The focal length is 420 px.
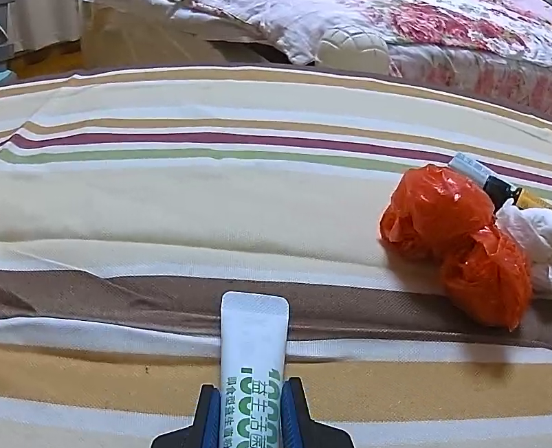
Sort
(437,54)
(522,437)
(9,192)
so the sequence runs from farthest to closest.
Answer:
(437,54) > (9,192) > (522,437)

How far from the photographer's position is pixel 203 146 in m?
0.242

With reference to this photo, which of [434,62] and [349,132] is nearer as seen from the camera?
[349,132]

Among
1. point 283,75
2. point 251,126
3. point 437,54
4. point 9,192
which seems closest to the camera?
point 9,192

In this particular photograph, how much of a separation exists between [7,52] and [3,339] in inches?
86.30

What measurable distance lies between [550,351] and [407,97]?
0.244m

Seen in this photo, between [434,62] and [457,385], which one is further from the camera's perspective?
[434,62]

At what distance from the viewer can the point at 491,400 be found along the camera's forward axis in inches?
5.17

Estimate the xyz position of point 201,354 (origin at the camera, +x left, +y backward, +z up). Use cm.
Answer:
(2.5, -13.7, -4.4)

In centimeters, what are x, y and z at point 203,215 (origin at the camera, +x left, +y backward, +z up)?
(3.4, -19.4, 0.4)

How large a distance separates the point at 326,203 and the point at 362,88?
17.4 centimetres

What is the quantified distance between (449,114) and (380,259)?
20.3 centimetres

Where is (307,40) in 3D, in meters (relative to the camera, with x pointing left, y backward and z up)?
(-0.042, -0.505, 0.236)

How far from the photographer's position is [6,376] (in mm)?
119

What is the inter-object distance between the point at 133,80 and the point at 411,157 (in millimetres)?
225

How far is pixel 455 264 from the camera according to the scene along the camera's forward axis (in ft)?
0.509

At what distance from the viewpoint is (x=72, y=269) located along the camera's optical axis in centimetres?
16.1

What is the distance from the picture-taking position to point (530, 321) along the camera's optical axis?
16.2 cm

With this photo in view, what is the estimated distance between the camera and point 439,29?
2.077 feet

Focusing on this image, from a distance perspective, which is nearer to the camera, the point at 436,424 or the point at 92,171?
the point at 436,424

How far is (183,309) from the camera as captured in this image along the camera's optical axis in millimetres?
151

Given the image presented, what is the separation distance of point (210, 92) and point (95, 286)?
0.637 ft

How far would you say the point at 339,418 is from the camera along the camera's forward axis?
0.123m
